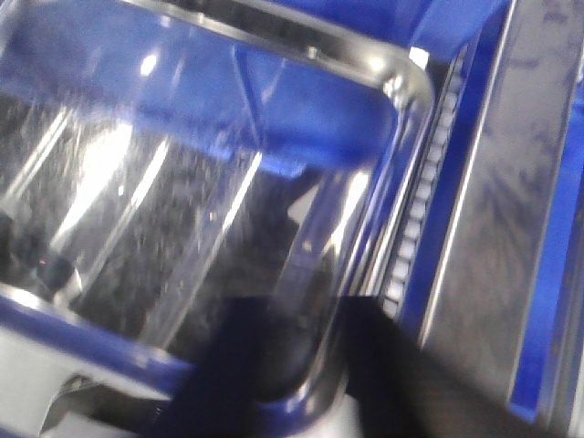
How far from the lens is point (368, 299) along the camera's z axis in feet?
0.421

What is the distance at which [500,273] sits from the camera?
203 mm

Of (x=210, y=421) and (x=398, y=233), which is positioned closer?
(x=210, y=421)

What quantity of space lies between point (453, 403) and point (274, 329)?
0.317 feet

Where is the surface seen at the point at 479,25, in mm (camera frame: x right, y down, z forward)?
(105, -101, 254)

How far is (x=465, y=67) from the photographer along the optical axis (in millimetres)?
231

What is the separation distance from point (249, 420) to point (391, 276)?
5.84 inches

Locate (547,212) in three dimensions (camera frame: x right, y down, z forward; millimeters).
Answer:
(125, 4, 223)

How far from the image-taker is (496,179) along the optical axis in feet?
0.674

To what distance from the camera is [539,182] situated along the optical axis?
0.206m

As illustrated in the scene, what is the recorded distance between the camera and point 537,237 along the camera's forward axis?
21.1 centimetres

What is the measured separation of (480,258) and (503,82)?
0.087 meters

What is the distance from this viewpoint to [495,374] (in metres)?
0.184

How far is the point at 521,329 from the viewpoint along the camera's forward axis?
20.2cm

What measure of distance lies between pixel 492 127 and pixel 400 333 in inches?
5.57

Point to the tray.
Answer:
(183,164)

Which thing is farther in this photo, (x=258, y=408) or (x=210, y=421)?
(x=258, y=408)
